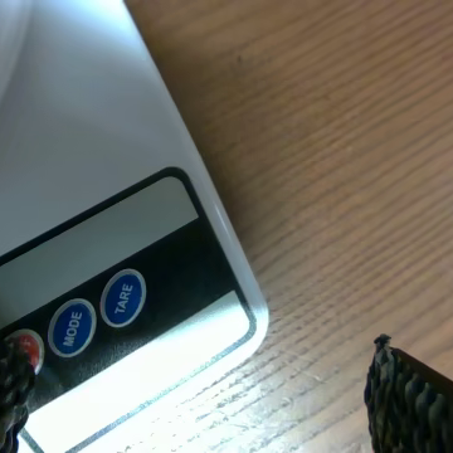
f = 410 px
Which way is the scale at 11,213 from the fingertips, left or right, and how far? Left 0.04 meters.
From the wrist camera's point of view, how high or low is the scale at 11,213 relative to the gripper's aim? Up 0.04 meters.
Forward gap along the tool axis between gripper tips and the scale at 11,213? 0.01 meters.
